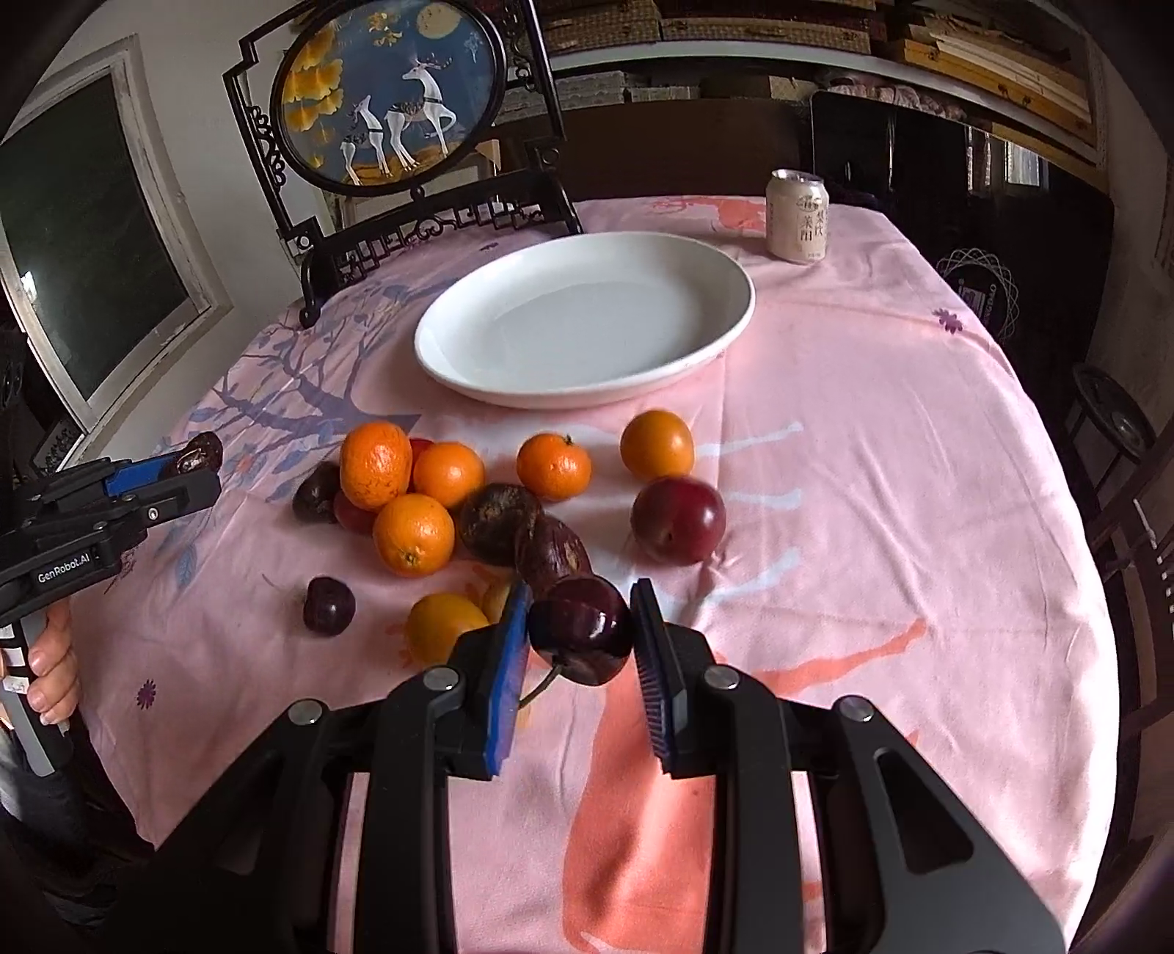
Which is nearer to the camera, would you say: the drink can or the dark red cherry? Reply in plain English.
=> The dark red cherry is nearer the lens.
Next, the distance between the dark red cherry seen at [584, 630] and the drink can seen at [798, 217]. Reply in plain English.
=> 16.8 in or so.
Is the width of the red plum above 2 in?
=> nope
